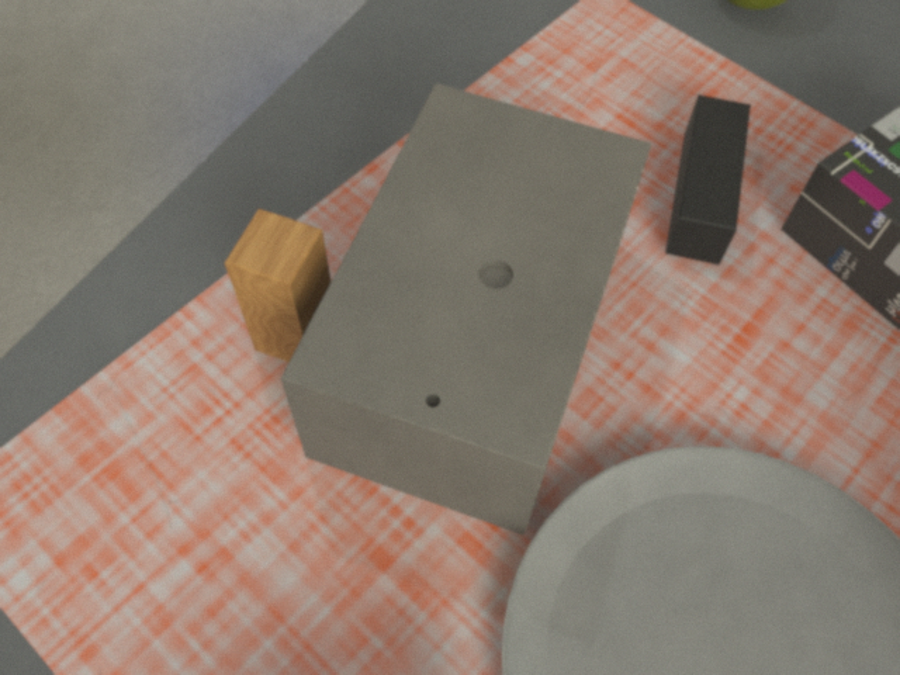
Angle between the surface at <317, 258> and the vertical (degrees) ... 0
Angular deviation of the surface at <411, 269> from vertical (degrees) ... 90
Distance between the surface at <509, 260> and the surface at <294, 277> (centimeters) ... 7.8
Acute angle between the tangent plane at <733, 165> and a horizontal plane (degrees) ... 0
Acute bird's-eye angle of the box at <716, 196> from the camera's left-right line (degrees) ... 76
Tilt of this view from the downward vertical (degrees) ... 30
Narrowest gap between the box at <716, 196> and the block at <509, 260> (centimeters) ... 2.1
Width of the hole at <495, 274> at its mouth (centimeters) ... 1.2
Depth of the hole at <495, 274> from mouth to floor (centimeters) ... 0.3
